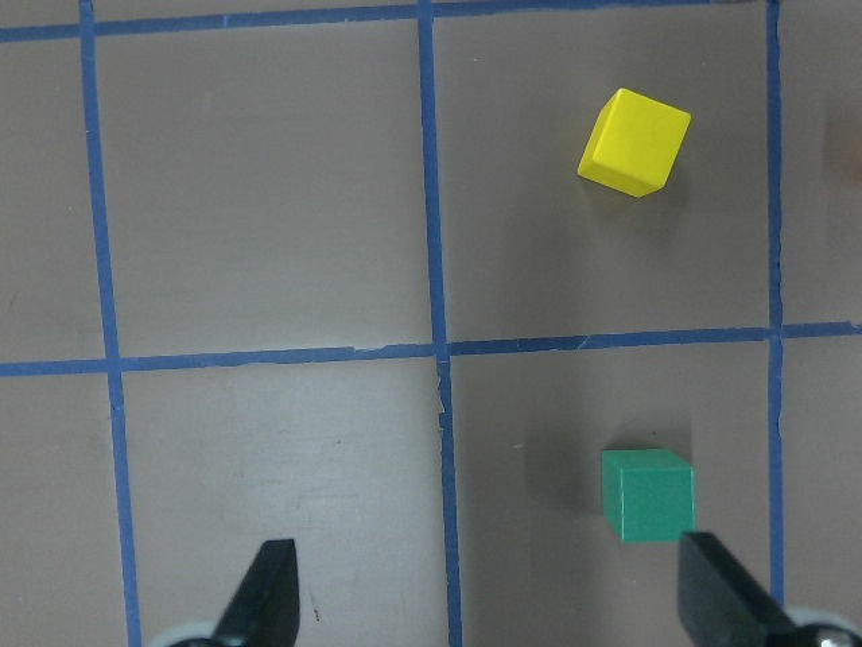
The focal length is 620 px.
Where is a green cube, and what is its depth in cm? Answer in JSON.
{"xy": [648, 484], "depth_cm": 40.8}
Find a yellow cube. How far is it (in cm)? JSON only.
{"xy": [636, 140], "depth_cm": 39.1}
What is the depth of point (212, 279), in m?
0.451
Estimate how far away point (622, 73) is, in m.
0.439
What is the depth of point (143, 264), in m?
0.450
